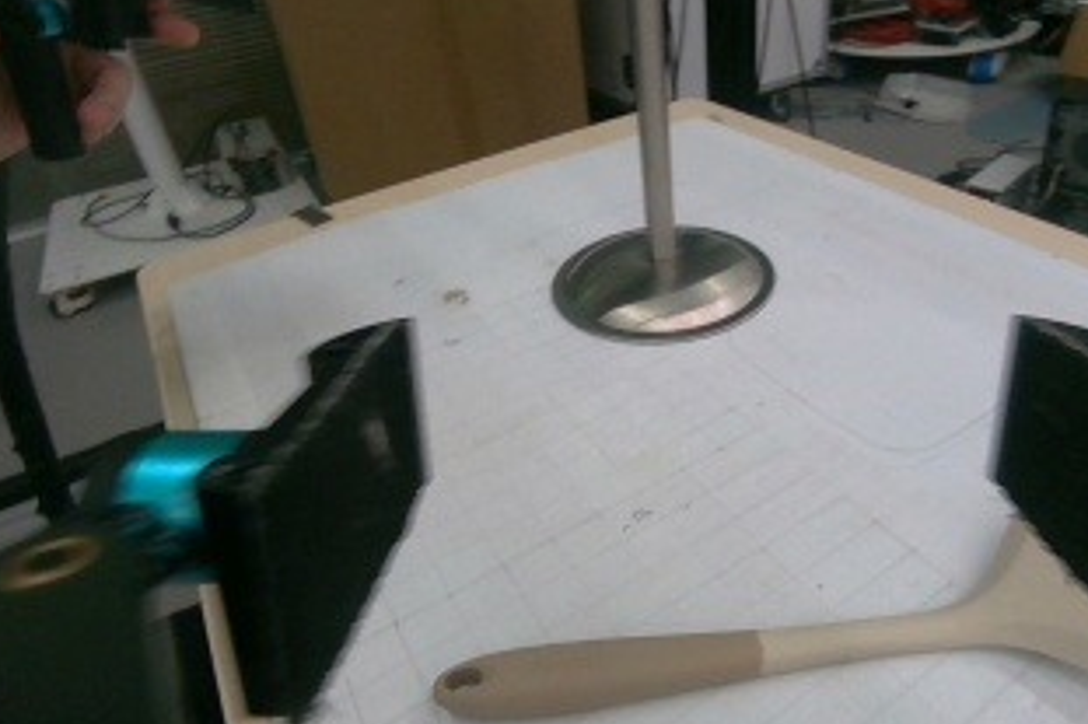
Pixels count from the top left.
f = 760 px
> What is the longest measurement of the wooden handle near [544, 680]? Tell me briefly.
11.6 cm, roughly.
> Estimate how far from the lens the wooden handle near [544, 680] is. Tell me briefly.
About 26.4 cm from the camera.
